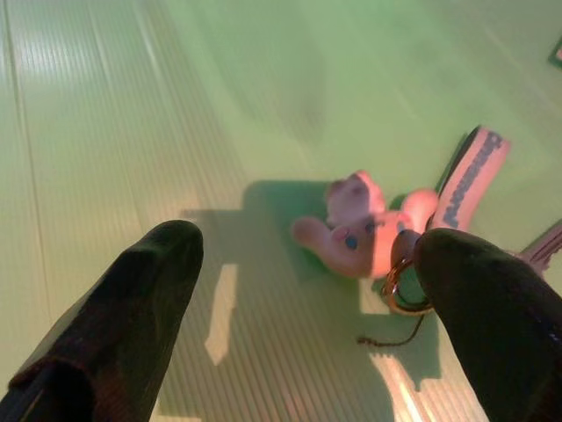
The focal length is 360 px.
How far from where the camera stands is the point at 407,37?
0.648 feet

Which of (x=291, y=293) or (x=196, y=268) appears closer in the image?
(x=196, y=268)

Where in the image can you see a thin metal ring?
(400, 287)

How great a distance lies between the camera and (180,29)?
20.6 centimetres

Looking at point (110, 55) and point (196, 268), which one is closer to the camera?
point (196, 268)

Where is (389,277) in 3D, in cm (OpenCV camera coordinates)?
(3.8, 2.4, 13.0)

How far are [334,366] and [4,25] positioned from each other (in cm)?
26.6

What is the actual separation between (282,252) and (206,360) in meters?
0.05

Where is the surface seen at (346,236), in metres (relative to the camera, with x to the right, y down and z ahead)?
(0.022, 0.009, 0.132)

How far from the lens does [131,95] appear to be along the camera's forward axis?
19.1 cm

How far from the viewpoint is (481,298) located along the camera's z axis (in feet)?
0.24

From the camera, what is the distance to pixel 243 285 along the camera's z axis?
148mm

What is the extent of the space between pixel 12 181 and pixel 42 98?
0.165ft

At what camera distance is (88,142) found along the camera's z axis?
181mm

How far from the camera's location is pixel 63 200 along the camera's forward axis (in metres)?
0.17

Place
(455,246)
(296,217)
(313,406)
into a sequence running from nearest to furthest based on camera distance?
(455,246)
(313,406)
(296,217)

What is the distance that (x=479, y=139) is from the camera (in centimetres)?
15.4

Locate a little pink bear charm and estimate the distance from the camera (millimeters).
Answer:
(356, 227), 131 millimeters

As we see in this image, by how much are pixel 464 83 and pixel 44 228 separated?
22.0 cm
